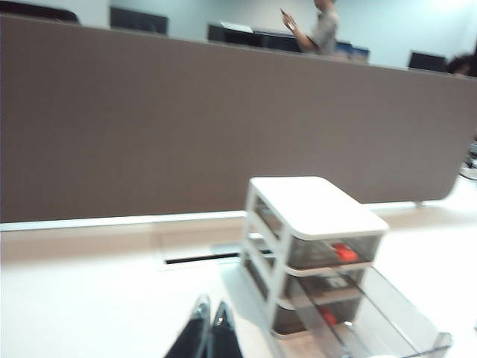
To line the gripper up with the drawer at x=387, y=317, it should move eighteen centimetres to the right and twenty-seven centimetres down.
